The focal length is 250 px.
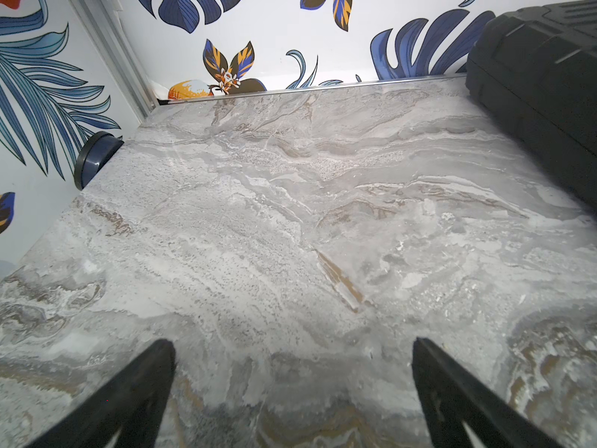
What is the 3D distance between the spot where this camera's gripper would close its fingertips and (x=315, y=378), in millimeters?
60

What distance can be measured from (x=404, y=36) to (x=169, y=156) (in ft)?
1.233

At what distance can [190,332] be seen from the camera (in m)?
0.170

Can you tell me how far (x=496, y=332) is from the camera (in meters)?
0.149

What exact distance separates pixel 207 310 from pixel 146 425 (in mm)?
96

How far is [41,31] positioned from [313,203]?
1.264 ft

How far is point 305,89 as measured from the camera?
38.8cm

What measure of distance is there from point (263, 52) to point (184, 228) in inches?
12.49

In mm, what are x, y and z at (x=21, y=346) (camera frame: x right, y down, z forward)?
(-196, 81, 177)

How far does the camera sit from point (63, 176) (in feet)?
1.037

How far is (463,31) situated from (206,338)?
0.489 m

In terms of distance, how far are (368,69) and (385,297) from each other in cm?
37.3

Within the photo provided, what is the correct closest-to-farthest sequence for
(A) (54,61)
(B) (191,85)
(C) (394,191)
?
(C) (394,191)
(A) (54,61)
(B) (191,85)

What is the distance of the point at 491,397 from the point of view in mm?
69

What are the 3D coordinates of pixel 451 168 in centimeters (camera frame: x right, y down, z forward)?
(14.3, -5.0, 23.5)

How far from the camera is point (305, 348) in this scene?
15.6 cm

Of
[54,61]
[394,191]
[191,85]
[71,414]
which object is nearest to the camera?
[71,414]

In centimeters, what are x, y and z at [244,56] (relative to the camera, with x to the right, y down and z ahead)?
(-8.9, -26.0, 40.1)

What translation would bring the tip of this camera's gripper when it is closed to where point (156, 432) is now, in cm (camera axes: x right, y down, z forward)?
(-4.7, 2.0, -1.0)

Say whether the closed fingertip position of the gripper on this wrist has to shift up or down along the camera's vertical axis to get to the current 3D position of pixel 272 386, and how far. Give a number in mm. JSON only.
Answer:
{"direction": "down", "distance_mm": 40}

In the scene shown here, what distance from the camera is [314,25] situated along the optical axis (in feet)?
1.194

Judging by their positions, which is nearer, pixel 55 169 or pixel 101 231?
pixel 101 231

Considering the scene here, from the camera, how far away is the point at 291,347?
157 millimetres

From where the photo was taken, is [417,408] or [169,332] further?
[169,332]

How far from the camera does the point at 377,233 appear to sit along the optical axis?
0.658ft

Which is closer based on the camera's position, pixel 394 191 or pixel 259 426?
pixel 259 426

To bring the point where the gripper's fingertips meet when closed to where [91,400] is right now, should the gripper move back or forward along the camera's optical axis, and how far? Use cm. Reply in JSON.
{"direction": "back", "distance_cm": 3.1}
